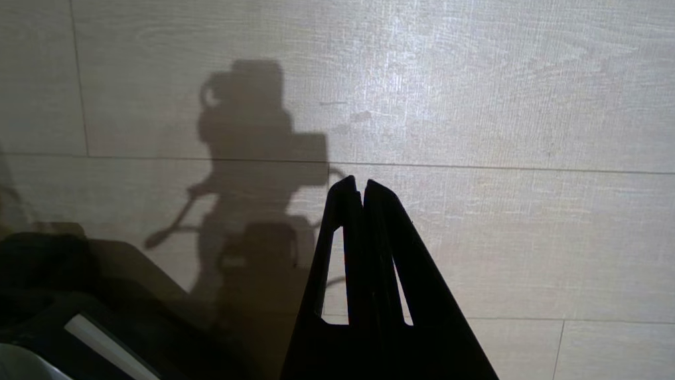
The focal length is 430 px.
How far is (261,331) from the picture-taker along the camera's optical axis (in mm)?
546

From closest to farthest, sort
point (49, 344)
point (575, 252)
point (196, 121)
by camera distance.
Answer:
point (49, 344) → point (196, 121) → point (575, 252)

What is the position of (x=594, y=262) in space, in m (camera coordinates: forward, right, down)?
(0.535, 0.320, 0.091)

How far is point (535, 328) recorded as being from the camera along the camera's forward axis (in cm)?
55.4

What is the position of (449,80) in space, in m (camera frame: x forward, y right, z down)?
(0.482, 0.124, -0.121)

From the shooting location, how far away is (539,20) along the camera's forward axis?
0.47 meters

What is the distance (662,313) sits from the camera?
1.813ft

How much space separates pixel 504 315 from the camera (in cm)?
54.9

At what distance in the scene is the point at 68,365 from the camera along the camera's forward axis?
0.28m

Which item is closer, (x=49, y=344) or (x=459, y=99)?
(x=49, y=344)

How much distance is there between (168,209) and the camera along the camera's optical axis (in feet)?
1.67

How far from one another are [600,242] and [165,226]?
53.1 centimetres

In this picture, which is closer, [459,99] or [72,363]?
[72,363]

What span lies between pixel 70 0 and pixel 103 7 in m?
0.04

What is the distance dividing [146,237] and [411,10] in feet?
1.32

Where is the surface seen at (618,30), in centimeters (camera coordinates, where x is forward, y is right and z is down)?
(47.4, 30.4, -17.2)

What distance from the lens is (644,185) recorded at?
0.51 m

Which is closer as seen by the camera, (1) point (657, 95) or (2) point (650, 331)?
(1) point (657, 95)

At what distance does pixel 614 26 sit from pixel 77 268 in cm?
65.1

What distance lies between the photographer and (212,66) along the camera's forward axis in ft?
1.55

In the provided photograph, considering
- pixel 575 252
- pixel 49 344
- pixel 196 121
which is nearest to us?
pixel 49 344

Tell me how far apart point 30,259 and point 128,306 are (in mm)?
138

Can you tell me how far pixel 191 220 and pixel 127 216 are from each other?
0.251 feet
